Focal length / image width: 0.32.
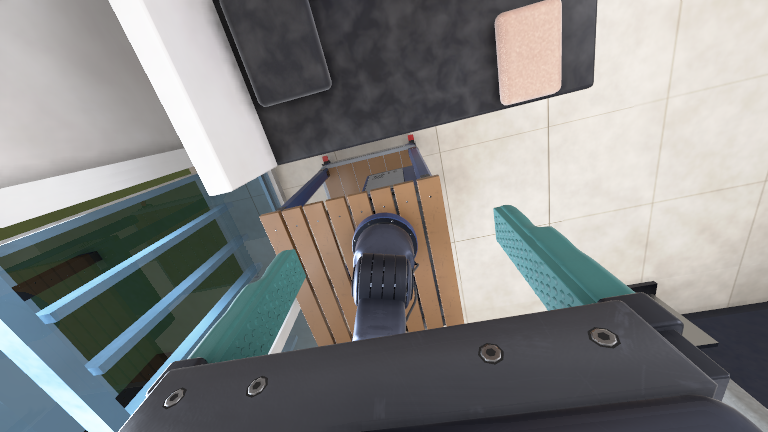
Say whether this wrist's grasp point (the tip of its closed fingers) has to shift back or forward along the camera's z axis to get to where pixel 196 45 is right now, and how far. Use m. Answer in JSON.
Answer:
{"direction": "forward", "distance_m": 0.339}

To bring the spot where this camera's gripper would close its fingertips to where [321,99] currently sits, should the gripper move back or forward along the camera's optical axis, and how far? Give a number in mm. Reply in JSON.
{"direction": "forward", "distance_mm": 490}

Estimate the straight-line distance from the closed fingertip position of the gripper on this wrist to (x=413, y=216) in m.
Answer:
0.670

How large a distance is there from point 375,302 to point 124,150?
921 millimetres

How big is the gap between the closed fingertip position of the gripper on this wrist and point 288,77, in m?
0.592

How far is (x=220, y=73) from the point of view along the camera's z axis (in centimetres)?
54.4

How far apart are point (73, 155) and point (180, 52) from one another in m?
0.558

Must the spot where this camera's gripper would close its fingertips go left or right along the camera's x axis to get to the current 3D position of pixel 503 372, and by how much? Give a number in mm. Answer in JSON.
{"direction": "right", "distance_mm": 17}

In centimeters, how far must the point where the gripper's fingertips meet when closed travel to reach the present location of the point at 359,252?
57.1

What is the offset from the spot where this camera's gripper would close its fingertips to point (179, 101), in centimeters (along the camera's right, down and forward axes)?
(-34.3, -20.5, 29.4)

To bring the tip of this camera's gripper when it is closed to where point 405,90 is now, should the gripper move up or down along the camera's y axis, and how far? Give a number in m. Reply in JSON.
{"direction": "up", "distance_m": 0.308}

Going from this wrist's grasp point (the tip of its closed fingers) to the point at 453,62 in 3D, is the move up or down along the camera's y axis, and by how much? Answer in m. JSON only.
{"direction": "up", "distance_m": 0.359}

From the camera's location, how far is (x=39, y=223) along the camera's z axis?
183.1 centimetres

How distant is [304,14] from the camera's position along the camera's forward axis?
0.553 m

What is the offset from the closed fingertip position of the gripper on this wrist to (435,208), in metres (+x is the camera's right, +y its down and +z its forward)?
(0.148, -0.038, 0.652)

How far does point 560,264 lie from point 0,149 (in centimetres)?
102.9

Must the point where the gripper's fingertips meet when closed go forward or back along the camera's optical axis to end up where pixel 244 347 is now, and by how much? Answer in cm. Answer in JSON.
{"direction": "back", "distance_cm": 5.2}

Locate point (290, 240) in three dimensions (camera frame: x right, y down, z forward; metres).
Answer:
(-0.299, 0.078, 0.864)

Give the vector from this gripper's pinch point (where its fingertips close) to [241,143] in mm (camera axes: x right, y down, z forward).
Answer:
(-303, -168, 413)

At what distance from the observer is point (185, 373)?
68 mm
